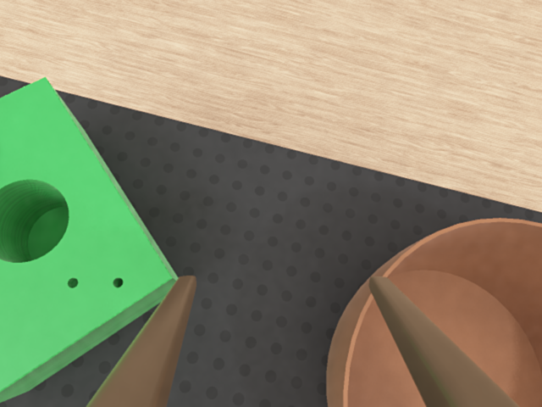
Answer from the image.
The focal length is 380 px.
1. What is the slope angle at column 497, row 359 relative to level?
Around 0 deg
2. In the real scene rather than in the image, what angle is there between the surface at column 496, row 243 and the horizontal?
Around 81 deg
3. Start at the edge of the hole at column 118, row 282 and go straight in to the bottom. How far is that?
Around 1 centimetre
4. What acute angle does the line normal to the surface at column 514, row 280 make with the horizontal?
Around 15 deg
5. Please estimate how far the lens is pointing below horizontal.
Around 72 deg
